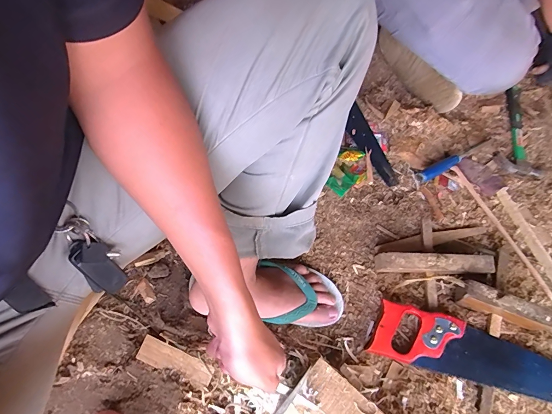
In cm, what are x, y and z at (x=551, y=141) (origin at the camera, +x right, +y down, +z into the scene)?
(63.2, -15.0, 75.8)

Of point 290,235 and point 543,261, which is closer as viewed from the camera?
point 290,235

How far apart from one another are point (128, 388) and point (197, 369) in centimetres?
11.8

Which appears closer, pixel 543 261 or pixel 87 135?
pixel 87 135

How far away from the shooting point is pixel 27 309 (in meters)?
0.313

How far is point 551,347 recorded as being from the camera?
1.725 feet

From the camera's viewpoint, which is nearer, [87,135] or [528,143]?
[87,135]

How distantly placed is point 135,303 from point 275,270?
9.77 inches

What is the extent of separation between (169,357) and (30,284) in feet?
0.911

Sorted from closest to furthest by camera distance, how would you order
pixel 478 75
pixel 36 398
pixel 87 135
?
pixel 87 135 → pixel 36 398 → pixel 478 75

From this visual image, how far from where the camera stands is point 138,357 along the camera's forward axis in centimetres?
52.7

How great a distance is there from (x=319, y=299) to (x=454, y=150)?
0.448 m

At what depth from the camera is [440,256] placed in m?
0.554

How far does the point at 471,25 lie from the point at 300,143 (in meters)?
0.483

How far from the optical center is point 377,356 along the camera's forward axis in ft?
1.762

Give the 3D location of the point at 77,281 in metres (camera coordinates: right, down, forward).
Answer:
(-0.214, 0.080, 0.362)

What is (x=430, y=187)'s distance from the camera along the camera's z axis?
676 mm

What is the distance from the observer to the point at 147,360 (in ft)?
1.726

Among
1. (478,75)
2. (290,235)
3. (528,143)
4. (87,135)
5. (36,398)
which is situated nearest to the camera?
(87,135)

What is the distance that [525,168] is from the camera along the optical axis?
66.8 cm

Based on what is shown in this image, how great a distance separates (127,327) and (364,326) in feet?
1.313

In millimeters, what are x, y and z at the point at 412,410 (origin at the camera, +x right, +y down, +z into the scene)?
(202, 301, 490)

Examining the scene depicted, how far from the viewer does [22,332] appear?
321 millimetres
